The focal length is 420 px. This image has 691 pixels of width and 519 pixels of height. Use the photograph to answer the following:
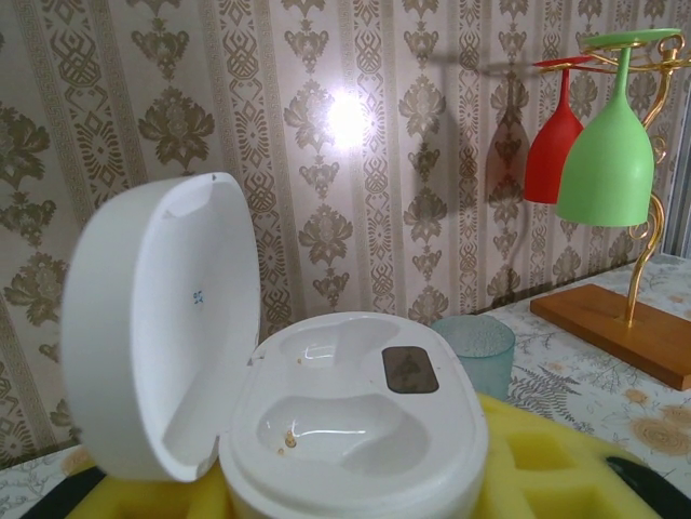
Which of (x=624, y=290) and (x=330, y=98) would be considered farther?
(x=624, y=290)

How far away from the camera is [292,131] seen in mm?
453

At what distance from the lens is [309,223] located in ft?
1.605

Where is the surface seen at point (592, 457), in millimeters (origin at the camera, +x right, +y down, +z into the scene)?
(35, 29, 61)

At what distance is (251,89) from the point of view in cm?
42.5

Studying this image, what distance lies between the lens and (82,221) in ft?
1.288

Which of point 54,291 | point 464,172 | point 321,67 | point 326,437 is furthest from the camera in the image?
point 464,172

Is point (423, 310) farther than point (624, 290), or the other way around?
point (624, 290)

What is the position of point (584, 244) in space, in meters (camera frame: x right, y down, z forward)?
(0.401, -0.026, 0.711)

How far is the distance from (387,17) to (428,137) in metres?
0.143

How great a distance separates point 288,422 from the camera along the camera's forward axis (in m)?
0.065

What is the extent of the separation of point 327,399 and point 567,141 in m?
0.539

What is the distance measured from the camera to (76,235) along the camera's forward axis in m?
0.393

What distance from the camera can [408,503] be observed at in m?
0.050

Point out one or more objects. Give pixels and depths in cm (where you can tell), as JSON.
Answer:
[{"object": "lid", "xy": [163, 324]}, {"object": "charging case", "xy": [356, 431], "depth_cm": 6.3}]

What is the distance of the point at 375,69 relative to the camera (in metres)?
0.474

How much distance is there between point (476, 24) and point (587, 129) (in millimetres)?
210

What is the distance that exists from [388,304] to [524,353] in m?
0.179
